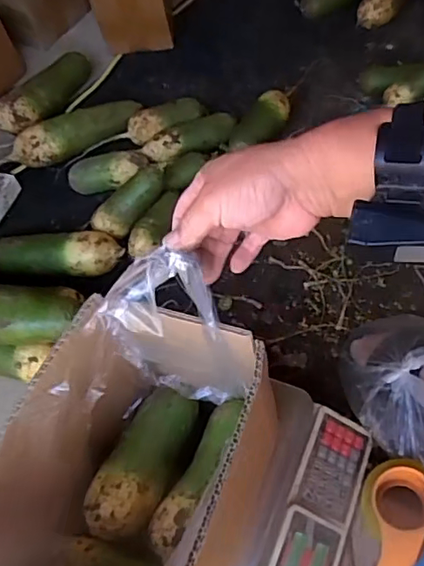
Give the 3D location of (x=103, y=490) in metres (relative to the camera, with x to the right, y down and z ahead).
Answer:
(-0.093, 0.186, 0.502)

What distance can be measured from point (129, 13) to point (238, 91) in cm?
25.3

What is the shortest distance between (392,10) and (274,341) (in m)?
0.73

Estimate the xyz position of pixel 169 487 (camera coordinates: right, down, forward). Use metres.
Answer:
(-0.036, 0.192, 0.519)

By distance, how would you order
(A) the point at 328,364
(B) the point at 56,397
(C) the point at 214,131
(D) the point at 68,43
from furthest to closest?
(D) the point at 68,43 → (C) the point at 214,131 → (A) the point at 328,364 → (B) the point at 56,397

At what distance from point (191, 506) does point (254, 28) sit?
94.4 cm

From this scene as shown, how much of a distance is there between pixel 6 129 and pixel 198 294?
774mm

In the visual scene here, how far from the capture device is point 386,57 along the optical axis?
1.08m

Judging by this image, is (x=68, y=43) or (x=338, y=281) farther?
(x=68, y=43)

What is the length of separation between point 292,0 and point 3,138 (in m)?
0.64

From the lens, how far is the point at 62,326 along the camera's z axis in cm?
76.2

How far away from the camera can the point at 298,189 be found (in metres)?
0.35

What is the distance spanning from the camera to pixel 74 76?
1.10m

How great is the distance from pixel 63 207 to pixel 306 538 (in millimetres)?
676

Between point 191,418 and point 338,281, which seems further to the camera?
point 338,281

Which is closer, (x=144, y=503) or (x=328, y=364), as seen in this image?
(x=144, y=503)

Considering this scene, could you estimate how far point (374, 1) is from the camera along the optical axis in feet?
3.42

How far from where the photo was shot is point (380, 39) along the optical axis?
1.07 metres

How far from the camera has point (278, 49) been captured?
42.62 inches

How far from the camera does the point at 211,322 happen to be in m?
0.44

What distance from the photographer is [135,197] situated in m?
0.89

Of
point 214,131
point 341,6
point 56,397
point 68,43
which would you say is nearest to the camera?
point 56,397

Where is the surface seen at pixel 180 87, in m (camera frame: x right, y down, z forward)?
(-0.054, -0.386, 1.082)
